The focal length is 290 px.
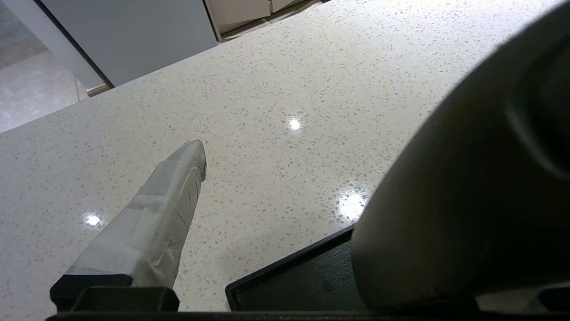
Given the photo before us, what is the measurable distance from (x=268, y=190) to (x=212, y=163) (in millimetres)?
71

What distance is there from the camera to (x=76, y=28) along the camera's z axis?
3.679ft

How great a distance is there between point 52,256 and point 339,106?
33.3 centimetres

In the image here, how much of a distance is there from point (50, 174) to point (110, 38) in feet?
3.71

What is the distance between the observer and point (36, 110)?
142.2 cm

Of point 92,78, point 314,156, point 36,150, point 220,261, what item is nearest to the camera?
point 220,261

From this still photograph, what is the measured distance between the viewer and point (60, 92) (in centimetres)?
146.9

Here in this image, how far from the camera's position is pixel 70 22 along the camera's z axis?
109.9 centimetres

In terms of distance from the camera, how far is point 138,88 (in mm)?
390

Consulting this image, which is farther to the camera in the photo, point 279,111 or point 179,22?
point 179,22

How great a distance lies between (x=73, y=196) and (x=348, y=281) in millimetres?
296

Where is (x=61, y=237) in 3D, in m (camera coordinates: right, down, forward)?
(-0.221, 0.075, 0.285)

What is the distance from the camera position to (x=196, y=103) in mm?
361

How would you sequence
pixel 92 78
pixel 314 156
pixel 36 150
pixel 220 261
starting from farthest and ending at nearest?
pixel 92 78
pixel 36 150
pixel 314 156
pixel 220 261

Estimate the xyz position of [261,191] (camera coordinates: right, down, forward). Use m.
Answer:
(-0.023, 0.029, 0.289)

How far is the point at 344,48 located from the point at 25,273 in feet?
1.41

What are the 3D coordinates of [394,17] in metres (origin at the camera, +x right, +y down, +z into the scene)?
(0.157, -0.206, 0.405)

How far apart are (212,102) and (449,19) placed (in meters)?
0.34

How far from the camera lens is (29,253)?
28.0 centimetres

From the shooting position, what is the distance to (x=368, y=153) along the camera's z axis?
0.30 meters

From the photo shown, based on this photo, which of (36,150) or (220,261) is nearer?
(220,261)

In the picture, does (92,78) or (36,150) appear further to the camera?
(92,78)

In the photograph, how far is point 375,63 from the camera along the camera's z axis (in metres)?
0.36
